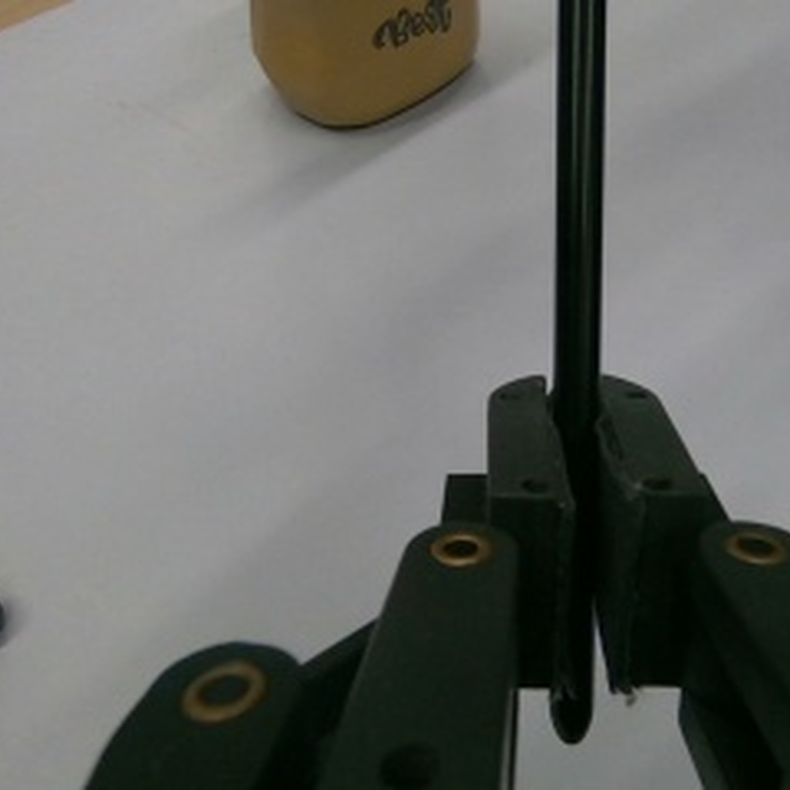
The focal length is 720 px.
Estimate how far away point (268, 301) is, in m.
0.219
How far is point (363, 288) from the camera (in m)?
0.219
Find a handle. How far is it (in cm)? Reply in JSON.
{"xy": [580, 232], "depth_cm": 8.0}
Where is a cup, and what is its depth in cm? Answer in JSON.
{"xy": [363, 57], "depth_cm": 23.9}
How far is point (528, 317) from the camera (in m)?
0.208
